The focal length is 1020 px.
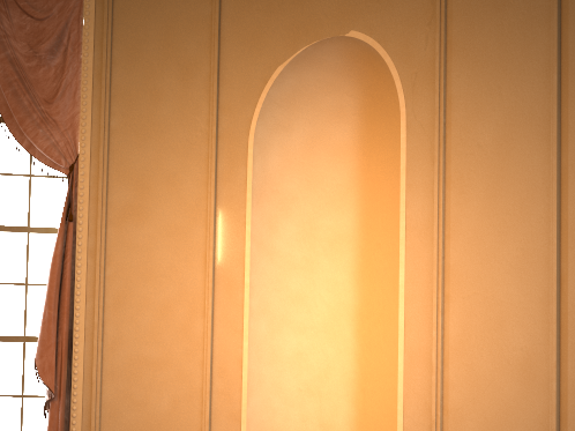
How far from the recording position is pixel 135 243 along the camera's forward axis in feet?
18.2

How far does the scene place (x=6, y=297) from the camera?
580 centimetres

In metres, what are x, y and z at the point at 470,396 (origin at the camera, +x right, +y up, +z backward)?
(0.77, -0.76, -4.24)

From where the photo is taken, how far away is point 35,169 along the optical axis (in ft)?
19.5

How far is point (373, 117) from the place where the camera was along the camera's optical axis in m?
5.44

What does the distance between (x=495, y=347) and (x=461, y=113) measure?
104cm

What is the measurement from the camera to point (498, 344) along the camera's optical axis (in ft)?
13.6

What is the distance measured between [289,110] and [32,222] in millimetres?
1625

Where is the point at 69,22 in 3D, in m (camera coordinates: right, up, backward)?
(-1.20, 1.06, -5.89)

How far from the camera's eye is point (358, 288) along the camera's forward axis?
536cm

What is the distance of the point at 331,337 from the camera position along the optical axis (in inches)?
211

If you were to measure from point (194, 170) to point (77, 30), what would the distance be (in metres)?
1.10

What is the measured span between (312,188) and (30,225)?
165 cm

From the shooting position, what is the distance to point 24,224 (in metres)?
5.88

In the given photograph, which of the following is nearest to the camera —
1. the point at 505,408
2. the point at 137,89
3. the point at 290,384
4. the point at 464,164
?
the point at 505,408

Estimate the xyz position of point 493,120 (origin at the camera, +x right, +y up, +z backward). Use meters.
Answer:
(0.87, 0.39, -4.35)

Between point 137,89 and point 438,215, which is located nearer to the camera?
point 438,215

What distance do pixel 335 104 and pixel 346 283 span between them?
0.94 meters

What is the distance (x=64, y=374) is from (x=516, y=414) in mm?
2565

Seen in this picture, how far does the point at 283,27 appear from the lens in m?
5.36

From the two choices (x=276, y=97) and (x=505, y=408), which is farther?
(x=276, y=97)

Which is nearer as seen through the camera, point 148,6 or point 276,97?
point 276,97

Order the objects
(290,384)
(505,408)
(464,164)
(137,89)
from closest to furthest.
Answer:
(505,408) < (464,164) < (290,384) < (137,89)
